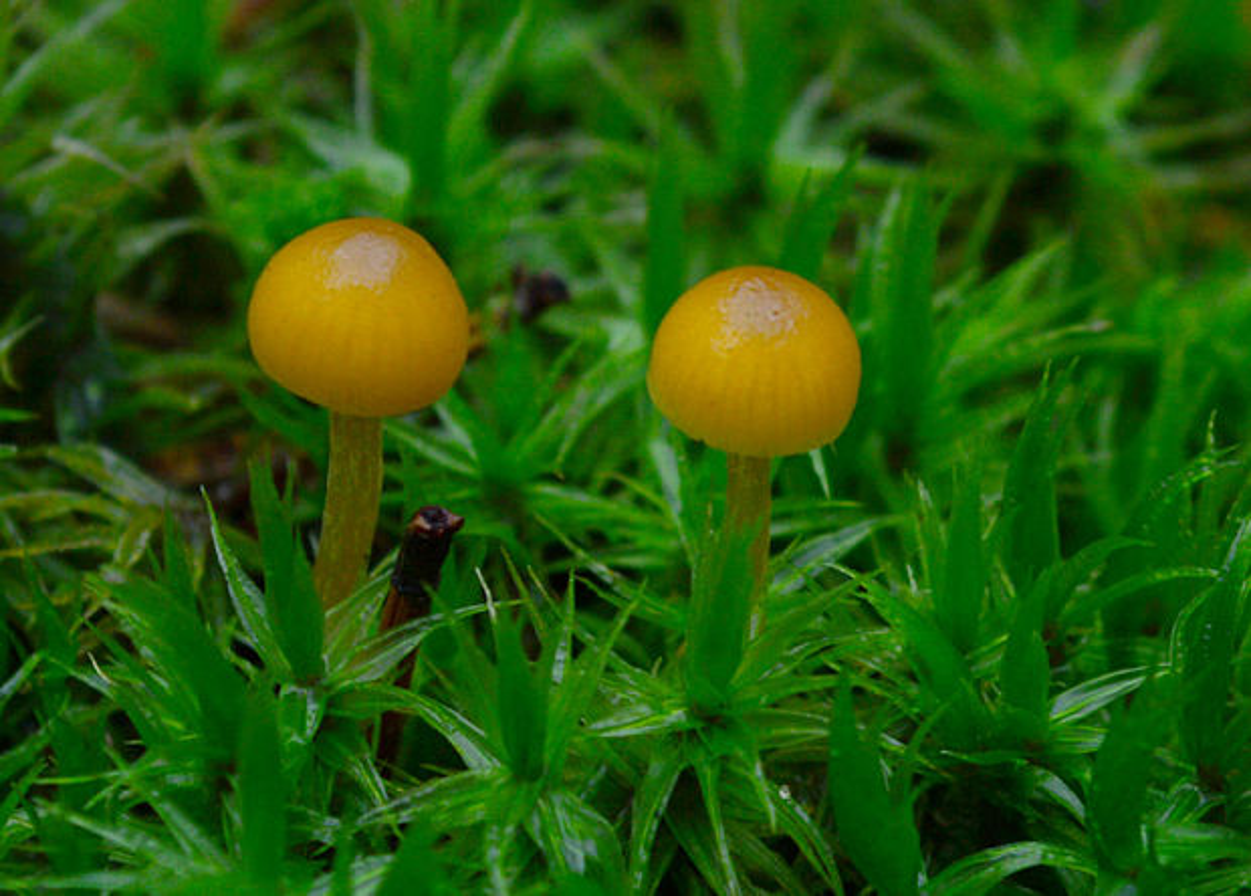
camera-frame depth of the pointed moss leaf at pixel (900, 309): 119 mm.
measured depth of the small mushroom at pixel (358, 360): 94 mm.
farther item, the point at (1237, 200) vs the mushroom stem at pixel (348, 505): The point at (1237, 200).
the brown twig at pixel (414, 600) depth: 100 mm.
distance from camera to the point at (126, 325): 135 mm.
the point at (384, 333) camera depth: 94 mm.
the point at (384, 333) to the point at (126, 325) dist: 48 mm.
